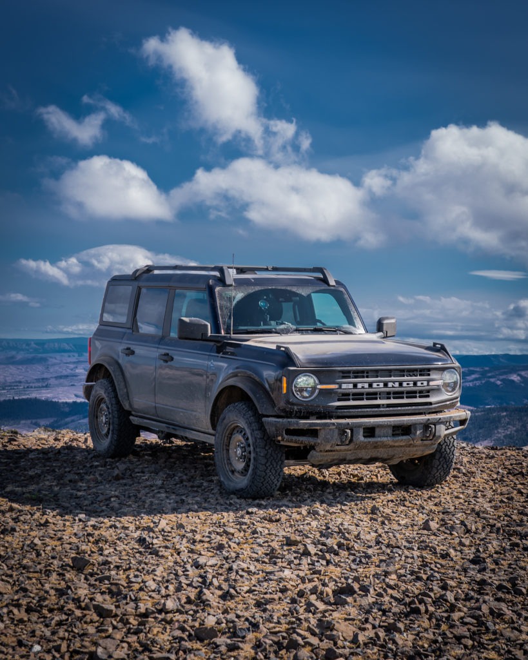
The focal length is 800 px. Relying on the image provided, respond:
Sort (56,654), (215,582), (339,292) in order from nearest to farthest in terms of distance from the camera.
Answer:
(56,654), (215,582), (339,292)

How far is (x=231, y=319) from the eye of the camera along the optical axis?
9297 mm

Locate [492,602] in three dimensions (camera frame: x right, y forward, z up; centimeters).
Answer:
(161, 560, -192)

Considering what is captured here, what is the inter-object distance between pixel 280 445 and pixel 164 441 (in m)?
4.69

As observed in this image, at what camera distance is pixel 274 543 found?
271 inches

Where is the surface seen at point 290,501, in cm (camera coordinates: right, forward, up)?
(28, 848, -182)

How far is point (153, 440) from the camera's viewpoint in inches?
519

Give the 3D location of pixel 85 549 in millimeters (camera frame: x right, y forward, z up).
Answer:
(-1486, 6629, -1827)

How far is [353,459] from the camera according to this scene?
27.8 feet

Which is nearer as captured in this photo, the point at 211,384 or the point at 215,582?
the point at 215,582

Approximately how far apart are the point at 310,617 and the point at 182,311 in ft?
17.8

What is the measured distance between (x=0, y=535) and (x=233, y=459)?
102 inches

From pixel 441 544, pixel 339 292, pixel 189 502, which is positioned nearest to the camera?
pixel 441 544

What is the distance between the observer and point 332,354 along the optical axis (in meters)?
8.23

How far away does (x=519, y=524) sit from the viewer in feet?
26.2

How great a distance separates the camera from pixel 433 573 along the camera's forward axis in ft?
20.4

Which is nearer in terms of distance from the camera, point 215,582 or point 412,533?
point 215,582

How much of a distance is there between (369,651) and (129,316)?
7221 mm

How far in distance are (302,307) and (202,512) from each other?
303cm

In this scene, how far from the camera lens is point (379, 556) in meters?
6.62

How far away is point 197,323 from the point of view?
895cm

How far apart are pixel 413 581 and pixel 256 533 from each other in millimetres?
1681

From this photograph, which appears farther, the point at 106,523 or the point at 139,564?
the point at 106,523
